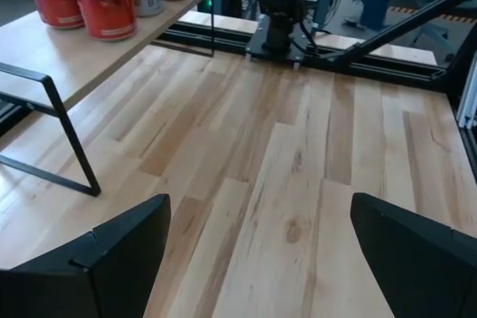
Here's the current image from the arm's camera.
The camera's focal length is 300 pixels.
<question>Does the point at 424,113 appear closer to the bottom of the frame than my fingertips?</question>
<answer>No.</answer>
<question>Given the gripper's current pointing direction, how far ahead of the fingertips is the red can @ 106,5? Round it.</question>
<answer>Close to 30 centimeters.</answer>
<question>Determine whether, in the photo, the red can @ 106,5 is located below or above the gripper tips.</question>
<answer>In the photo, the red can @ 106,5 is above the gripper tips.</answer>
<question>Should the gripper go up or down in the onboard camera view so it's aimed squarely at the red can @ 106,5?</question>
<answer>Go up to aim at the red can @ 106,5.</answer>
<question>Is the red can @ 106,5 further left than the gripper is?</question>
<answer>Yes</answer>
